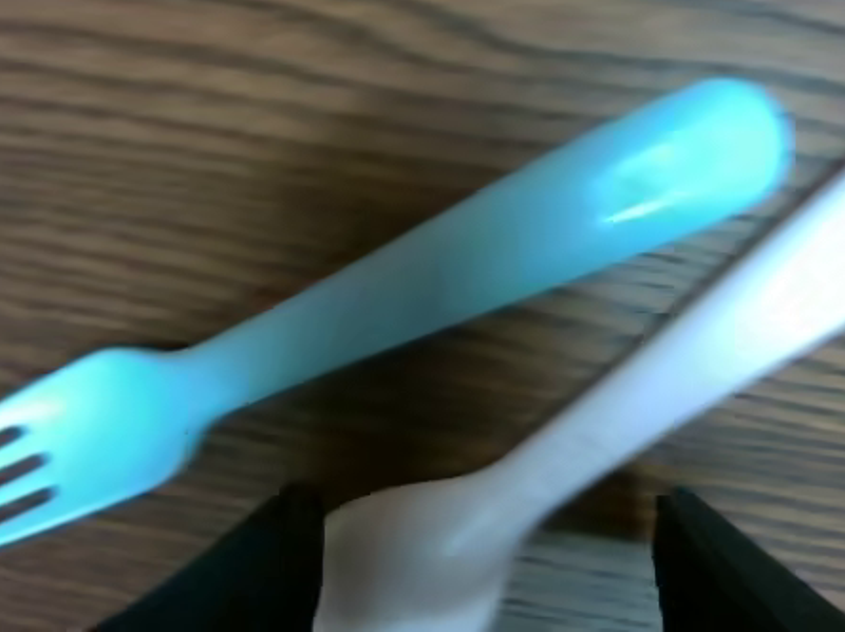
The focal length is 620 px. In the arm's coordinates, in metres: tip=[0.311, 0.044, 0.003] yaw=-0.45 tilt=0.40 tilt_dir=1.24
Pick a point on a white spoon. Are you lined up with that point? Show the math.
White spoon: at (426, 538)
Spot straight below the gripper: (491, 487)
Offset right in the picture ≈ -0.011 m
Offset up in the picture ≈ -0.009 m
Picture right, in the arm's axes = (cos(yaw), sin(yaw)) = (cos(-0.45), sin(-0.45)) = (0.900, -0.435)
Picture up, in the arm's axes = (-sin(yaw), cos(yaw)) = (0.435, 0.900)
Move = offset right · picture right + offset up · picture up = -0.011 · (0.900, -0.435) + (-0.009) · (0.435, 0.900) = (-0.014, -0.003) m
Goal = tip + move = (0.311, 0.044) + (-0.014, -0.003) = (0.297, 0.041) m
Length of the move = √((-0.014)² + (-0.003)²) = 0.014 m
Lined up (within 0.02 m)? 0.014 < 0.02, so yes
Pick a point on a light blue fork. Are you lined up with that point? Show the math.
Light blue fork: at (667, 169)
Spot straight below the gripper: (491, 487)
Offset right in the picture ≈ 0.027 m
Offset up in the picture ≈ 0.052 m
Picture right, in the arm's axes = (cos(yaw), sin(yaw)) = (cos(-0.45), sin(-0.45)) = (0.900, -0.435)
Picture up, in the arm's axes = (-sin(yaw), cos(yaw)) = (0.435, 0.900)
Move = offset right · picture right + offset up · picture up = 0.027 · (0.900, -0.435) + 0.052 · (0.435, 0.900) = (0.047, 0.035) m
Goal = tip + move = (0.311, 0.044) + (0.047, 0.035) = (0.358, 0.079) m
Length of the move = √(0.047² + 0.035²) = 0.059 m
Lined up (within 0.02 m)? 0.059 ≥ 0.02, so no
